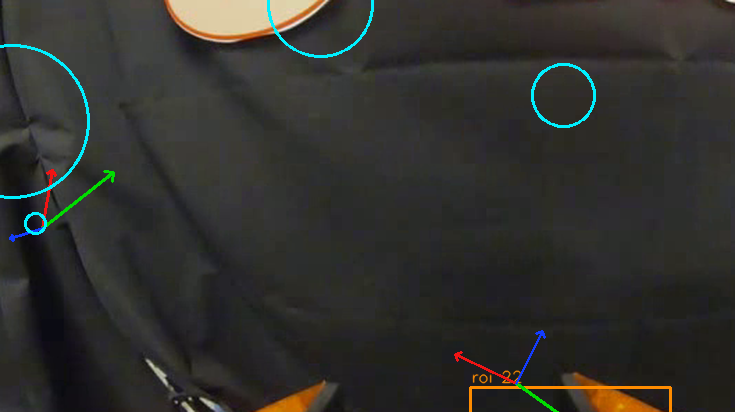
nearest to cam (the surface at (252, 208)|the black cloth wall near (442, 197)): The black cloth wall near (442, 197)
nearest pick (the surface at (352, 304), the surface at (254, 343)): The surface at (352, 304)
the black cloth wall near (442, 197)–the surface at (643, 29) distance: 11.9 inches
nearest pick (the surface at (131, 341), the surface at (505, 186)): The surface at (505, 186)
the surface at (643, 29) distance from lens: 13.5 inches
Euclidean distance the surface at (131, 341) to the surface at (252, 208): 17.5 inches
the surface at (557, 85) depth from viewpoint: 15.7 inches
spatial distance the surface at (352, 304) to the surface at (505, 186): 11.4 inches
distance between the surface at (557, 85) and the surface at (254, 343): 26.5 inches
